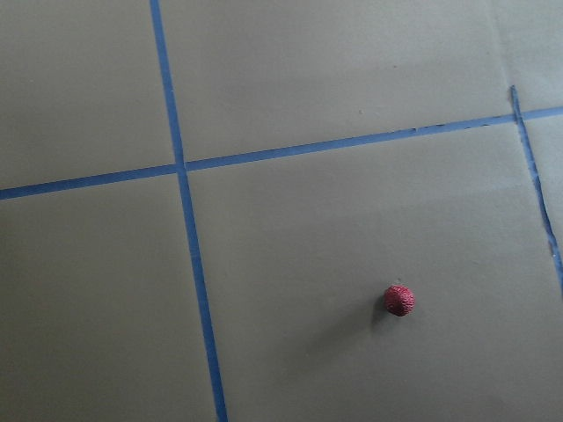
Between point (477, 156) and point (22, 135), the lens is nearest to point (22, 135).
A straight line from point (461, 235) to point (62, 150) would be 17.0 in long.
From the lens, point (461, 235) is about 17.9 in away.
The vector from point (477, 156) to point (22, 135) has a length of 19.2 in.
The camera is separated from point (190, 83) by 17.2 in.
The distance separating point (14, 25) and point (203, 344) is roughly 15.0 in.
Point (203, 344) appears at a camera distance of 15.8 in.
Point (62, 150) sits 16.1 in from the camera.
